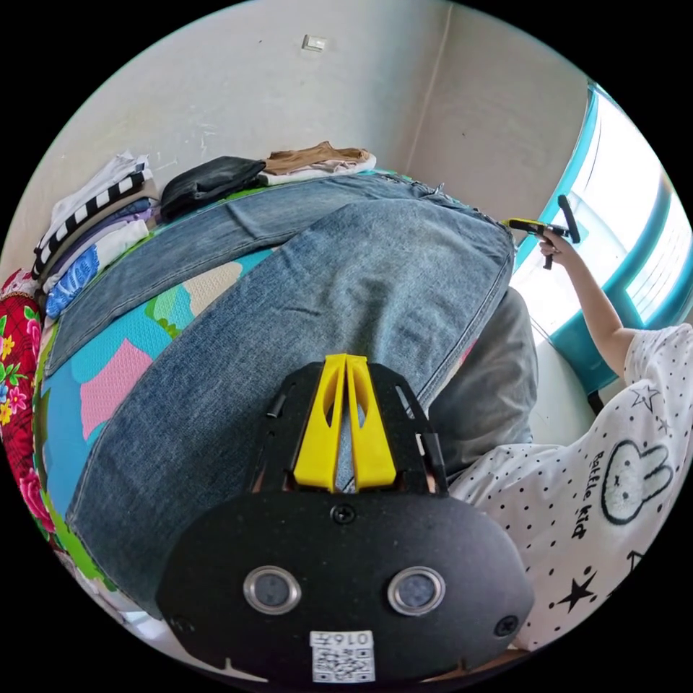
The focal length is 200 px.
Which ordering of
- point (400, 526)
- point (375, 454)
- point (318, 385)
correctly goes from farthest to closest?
1. point (318, 385)
2. point (375, 454)
3. point (400, 526)

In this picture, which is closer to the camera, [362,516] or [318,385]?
[362,516]

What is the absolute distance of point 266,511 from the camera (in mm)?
44

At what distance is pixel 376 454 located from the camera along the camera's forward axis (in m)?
0.07

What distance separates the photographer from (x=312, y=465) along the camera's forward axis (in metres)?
0.06

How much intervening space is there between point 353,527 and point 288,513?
0.060 ft

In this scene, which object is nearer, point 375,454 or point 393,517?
point 393,517

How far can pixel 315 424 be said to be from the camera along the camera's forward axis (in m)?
0.08

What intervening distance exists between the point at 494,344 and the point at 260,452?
29.8 centimetres

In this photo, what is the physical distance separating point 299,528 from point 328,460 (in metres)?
0.03

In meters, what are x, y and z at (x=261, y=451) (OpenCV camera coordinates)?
(-0.033, 0.036, 0.066)

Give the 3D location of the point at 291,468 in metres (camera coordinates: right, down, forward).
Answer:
(-0.020, 0.040, 0.062)

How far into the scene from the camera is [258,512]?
0.142 ft

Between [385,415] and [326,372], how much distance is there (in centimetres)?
3.9

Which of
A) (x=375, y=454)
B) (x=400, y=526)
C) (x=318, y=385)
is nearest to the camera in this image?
(x=400, y=526)

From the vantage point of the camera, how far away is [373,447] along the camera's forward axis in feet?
0.23

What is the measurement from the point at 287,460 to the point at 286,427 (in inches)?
0.57

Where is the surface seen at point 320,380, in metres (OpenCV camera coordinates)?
(-0.015, 0.014, 0.101)

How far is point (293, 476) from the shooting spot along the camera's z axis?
2.43 inches

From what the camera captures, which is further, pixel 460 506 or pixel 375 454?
pixel 375 454

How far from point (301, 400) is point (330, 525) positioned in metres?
0.06

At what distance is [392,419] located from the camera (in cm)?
8.1

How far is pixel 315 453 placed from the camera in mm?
68
